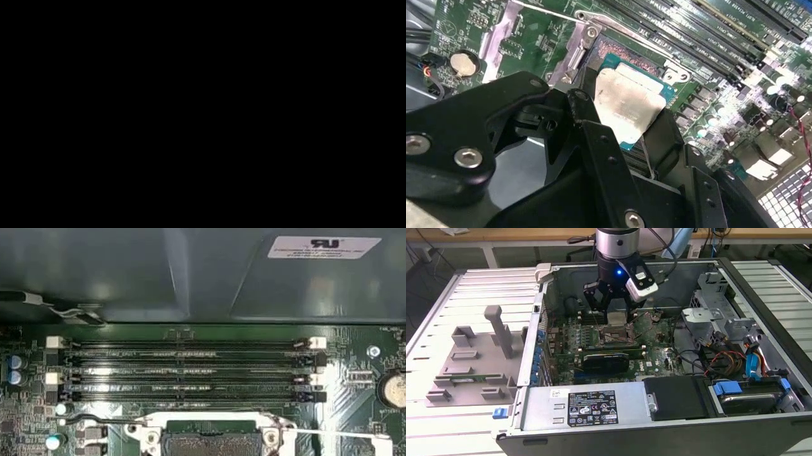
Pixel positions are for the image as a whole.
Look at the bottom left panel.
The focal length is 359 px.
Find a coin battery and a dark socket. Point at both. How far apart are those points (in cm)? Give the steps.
Coin battery: at (399, 389), depth: about 21.2 cm
Dark socket: at (212, 446), depth: about 21.2 cm
Gap across the image: about 11.7 cm
Depth gap = 21.2 - 21.2 = 0.0 cm
Distance = sqrt(gap across the image^2 + depth gap^2) = sqrt(11.7^2 + 0.0^2) = 11.7 cm
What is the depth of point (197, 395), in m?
0.215
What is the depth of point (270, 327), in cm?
21.5
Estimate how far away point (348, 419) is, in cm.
21.7
